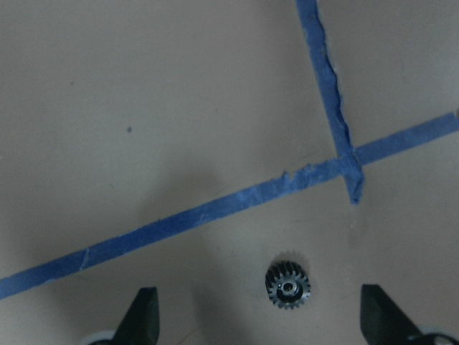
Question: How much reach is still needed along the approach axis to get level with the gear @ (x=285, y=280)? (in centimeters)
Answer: It's 1.1 centimeters.

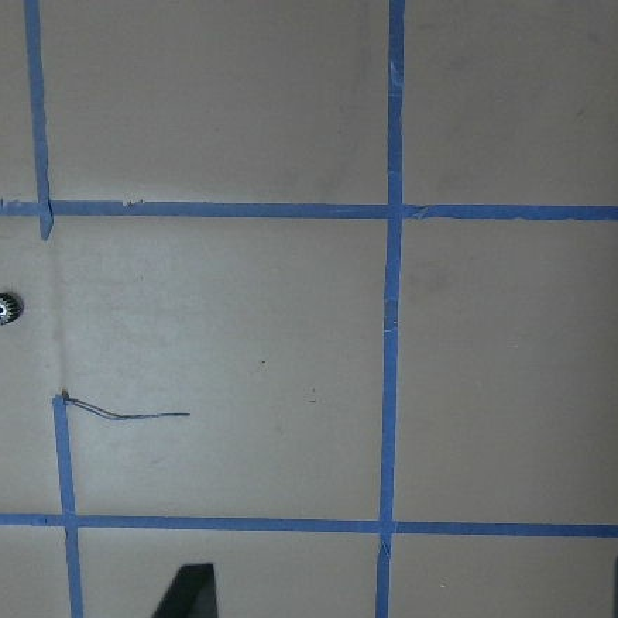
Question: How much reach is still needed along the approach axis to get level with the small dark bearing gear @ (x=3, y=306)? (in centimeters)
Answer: It's 31.7 centimeters.

